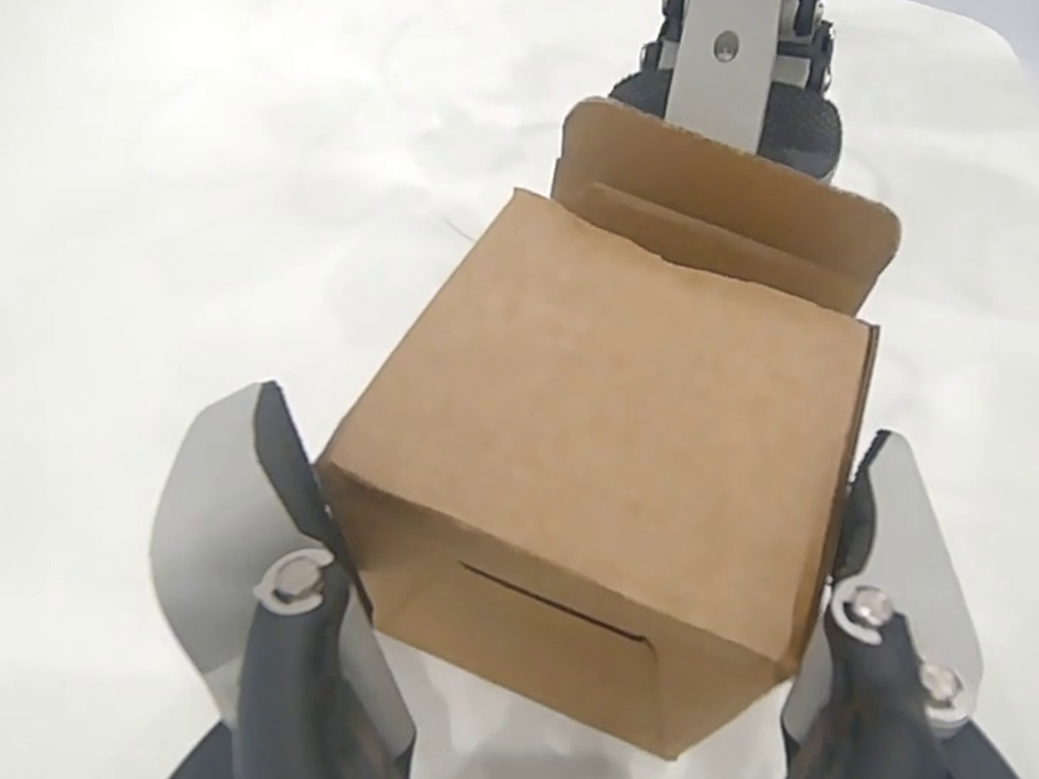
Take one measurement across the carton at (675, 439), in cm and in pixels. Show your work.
True size ≈ 7.7 cm
Edge pixels: (416, 324), (836, 511)
Size in pixels = √((836 - 416)² + (511 - 324)²) = 460 px
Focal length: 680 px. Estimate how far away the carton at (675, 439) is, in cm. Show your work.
Depth = focal length · true size / size in pixels = 680 · 7.7 / 460 = 11.4 cm
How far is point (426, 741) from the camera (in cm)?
15.2
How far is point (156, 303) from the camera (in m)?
0.21
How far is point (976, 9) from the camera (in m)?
2.03
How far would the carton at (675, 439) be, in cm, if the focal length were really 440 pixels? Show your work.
Depth = focal length · true size / size in pixels = 440 · 7.7 / 460 = 7.4 cm
